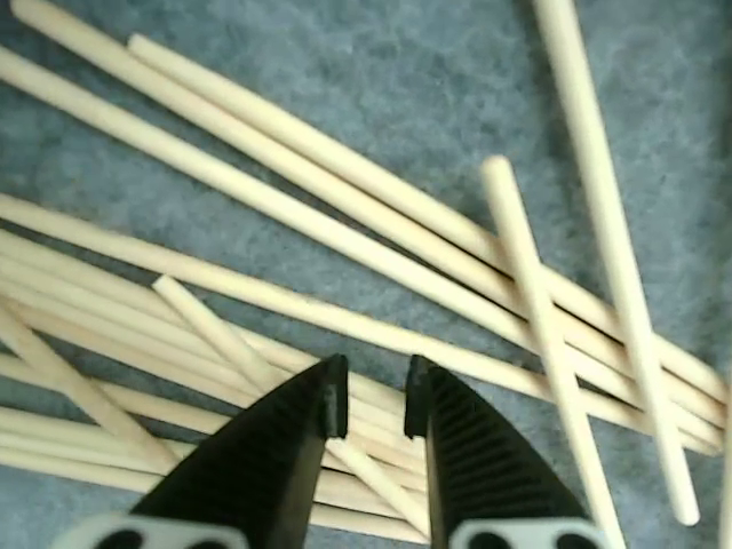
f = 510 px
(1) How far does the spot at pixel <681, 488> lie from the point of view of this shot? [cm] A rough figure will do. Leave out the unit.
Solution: 13
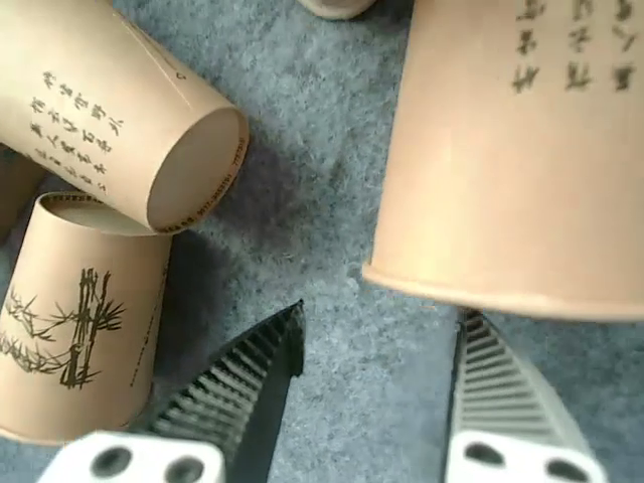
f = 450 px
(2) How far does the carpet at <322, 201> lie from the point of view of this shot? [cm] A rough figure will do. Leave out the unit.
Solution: 18
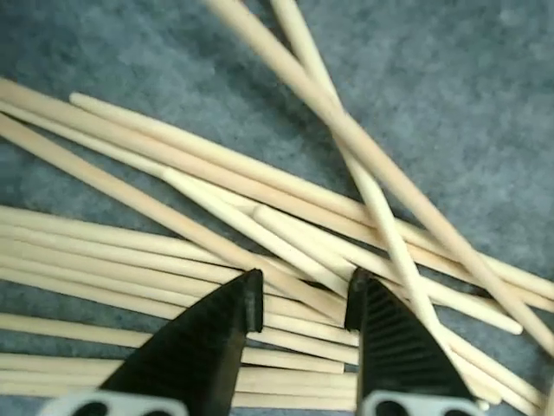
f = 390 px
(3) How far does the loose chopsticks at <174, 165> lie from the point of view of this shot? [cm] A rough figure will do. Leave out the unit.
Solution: 12
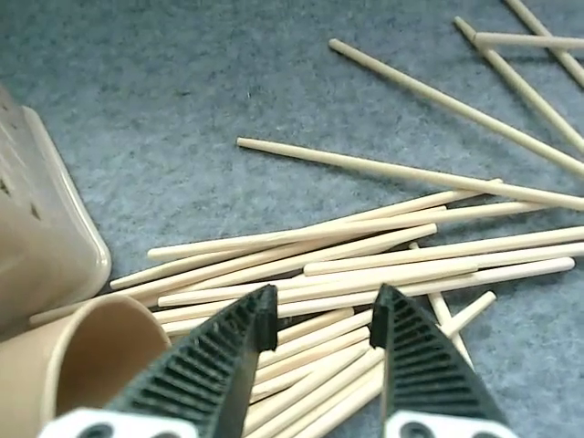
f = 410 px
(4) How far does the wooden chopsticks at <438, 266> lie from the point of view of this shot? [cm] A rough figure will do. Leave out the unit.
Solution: 18
